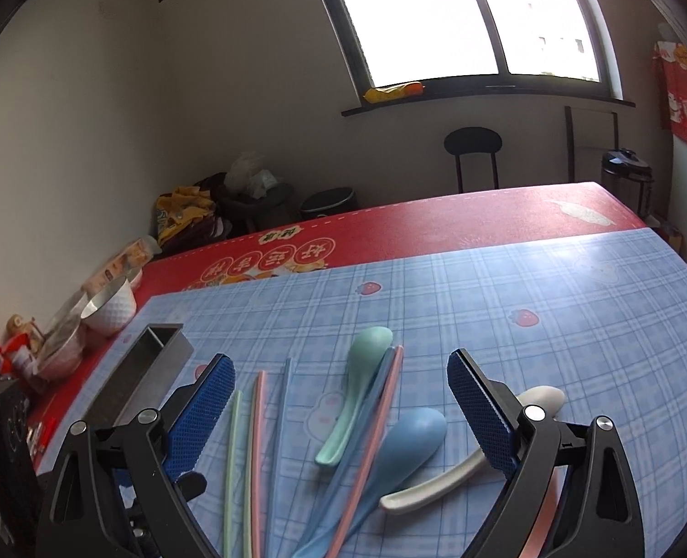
**Question:** Any idea how far the chair at [473, 141] is from the green spoon at [356, 408] in centimeters? No need to be exact.
**Answer:** Around 110 centimeters

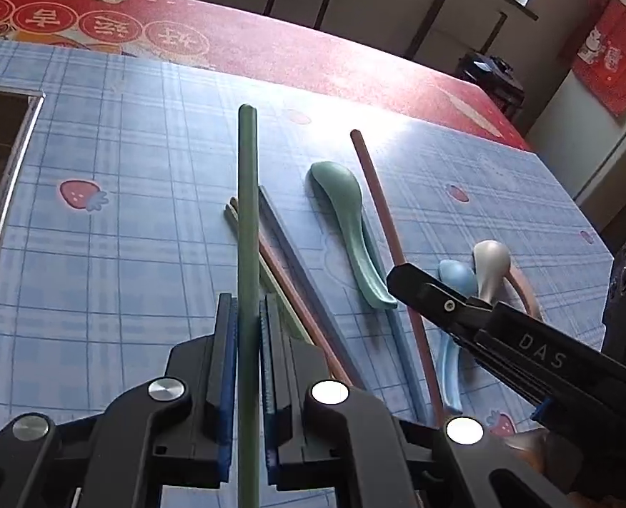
**Question:** Any idea how far the desk at [121, 260] is from the green chopstick at [246, 217] in centimeters? No need to be exact.
**Answer:** Around 11 centimeters

